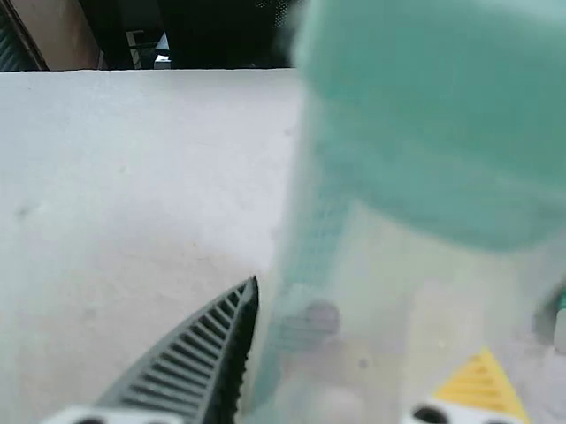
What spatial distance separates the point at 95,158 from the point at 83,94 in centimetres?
10.3

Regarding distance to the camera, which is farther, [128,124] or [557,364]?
[128,124]

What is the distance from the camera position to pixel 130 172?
33.0 cm

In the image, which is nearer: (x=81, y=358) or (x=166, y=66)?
(x=81, y=358)

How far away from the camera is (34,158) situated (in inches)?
13.20

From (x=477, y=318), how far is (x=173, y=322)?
6.85 inches

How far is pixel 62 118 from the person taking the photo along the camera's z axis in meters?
0.37

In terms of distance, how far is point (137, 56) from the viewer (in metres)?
1.57

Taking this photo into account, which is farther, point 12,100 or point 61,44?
point 61,44

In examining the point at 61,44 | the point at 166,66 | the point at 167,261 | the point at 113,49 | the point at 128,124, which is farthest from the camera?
the point at 113,49

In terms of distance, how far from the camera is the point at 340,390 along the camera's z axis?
19.0 centimetres

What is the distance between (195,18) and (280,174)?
14.18 inches

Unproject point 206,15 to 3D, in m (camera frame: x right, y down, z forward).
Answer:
(-0.108, -0.277, 0.563)

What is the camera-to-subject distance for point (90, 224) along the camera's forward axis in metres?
0.29

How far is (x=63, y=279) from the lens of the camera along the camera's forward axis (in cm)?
25.8

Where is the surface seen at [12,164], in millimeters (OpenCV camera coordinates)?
(-222, -39, 329)

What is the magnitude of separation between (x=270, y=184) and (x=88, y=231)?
0.14 metres

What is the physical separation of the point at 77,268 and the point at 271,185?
0.15 metres

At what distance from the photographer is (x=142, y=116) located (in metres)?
0.38

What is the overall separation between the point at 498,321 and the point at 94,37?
1412 mm

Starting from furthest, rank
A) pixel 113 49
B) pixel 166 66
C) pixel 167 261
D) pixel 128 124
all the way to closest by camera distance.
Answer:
1. pixel 113 49
2. pixel 166 66
3. pixel 128 124
4. pixel 167 261

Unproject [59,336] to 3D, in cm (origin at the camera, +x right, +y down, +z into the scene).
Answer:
(-13.0, 7.2, 23.3)

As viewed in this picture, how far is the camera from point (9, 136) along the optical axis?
1.157 ft
